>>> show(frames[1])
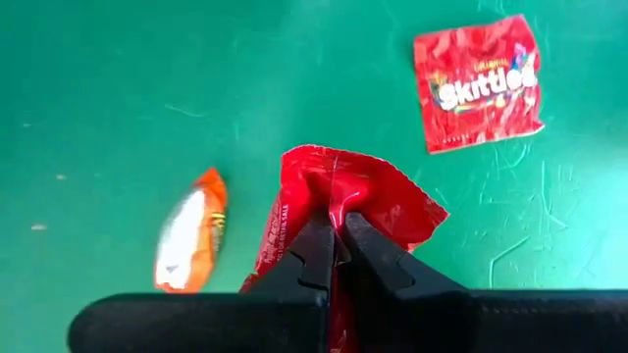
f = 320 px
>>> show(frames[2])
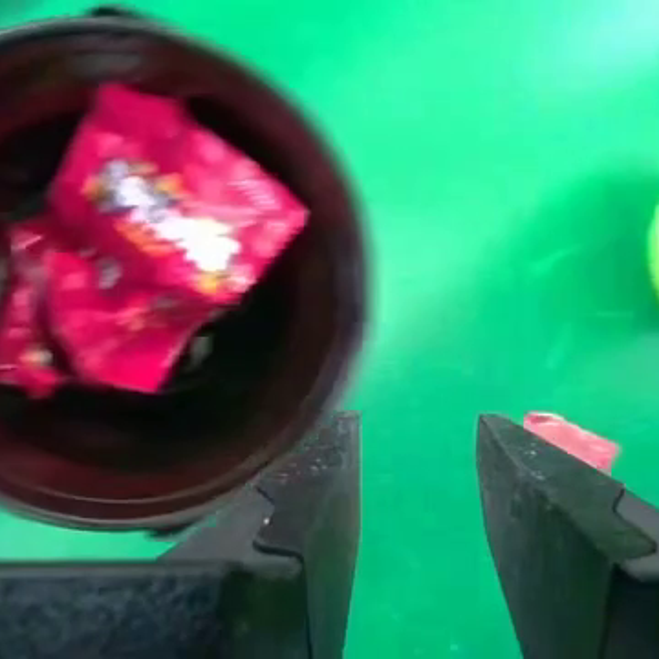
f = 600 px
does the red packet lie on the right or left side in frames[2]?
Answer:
left
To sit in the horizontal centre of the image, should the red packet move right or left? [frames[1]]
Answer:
left
